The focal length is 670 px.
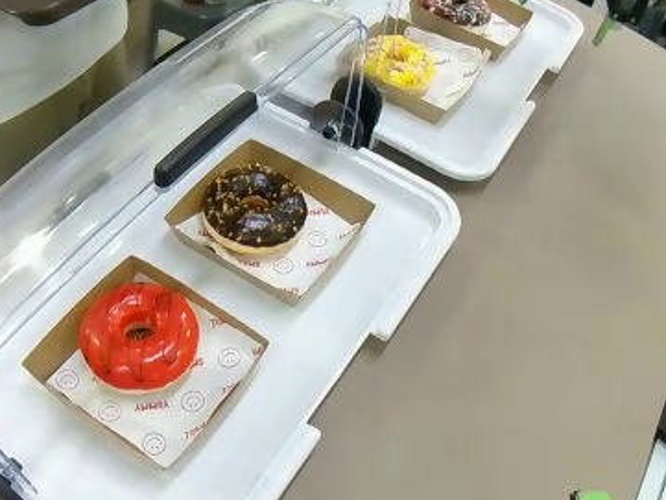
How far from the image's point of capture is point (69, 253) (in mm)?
364

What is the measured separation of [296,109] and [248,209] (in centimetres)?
15.6

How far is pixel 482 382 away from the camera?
0.547 metres

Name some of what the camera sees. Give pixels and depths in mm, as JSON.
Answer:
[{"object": "table", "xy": [475, 338], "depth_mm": 573}]

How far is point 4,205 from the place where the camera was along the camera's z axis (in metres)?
0.398

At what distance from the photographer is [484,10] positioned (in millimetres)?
849

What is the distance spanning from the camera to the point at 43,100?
79.3 cm

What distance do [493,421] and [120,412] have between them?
0.298 metres

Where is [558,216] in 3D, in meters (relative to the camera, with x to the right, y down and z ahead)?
(0.238, -0.039, 0.684)

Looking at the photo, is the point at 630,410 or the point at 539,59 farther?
the point at 539,59

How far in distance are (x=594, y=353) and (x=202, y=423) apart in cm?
35.9

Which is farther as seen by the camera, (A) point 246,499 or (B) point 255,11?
(B) point 255,11

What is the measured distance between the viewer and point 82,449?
453mm

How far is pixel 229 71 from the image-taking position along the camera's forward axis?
443 millimetres

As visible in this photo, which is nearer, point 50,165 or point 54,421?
point 50,165

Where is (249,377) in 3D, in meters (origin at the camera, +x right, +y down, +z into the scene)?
(-0.065, 0.098, 0.510)

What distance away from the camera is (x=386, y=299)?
0.573 meters

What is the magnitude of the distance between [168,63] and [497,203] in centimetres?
36.0
